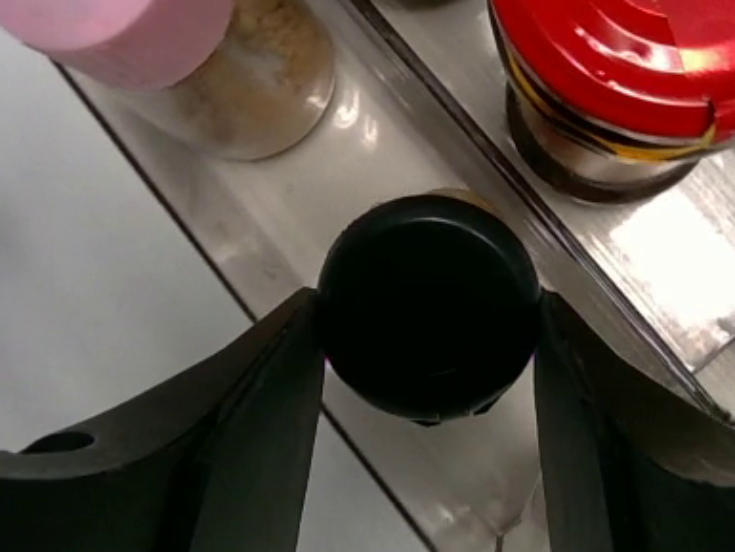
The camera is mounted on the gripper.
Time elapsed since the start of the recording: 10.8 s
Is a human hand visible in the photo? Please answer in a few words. No, none is visible.
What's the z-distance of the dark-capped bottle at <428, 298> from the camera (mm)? I'd say 134mm.
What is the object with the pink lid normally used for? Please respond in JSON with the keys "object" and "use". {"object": "clear container with a pink lid", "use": "storing small or loose contents"}
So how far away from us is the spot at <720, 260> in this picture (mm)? The depth is 236mm.
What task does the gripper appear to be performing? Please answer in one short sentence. The gripper appears to be grasping a container by its lid in order to pick it up or put it down.
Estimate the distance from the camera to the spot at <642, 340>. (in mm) About 240mm.
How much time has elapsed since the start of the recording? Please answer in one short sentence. The elapsed time is 10.8 seconds.
